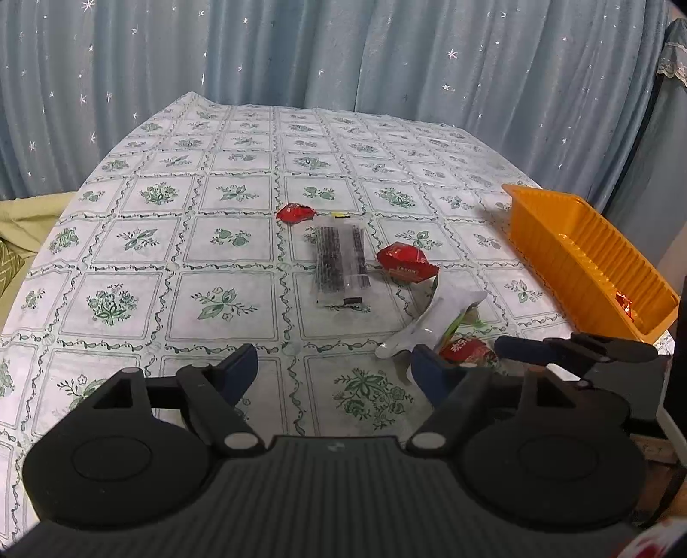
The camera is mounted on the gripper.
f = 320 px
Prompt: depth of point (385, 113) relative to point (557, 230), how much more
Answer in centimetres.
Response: ~39 centimetres

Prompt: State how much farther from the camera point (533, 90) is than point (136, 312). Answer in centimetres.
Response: ~56 centimetres

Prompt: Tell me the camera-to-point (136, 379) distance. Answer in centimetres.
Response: ~8 centimetres

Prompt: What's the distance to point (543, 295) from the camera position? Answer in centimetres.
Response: ~31 centimetres

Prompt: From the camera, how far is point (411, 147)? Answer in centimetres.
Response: ~57 centimetres

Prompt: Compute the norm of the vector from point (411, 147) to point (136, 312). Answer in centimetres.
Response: ~54 centimetres

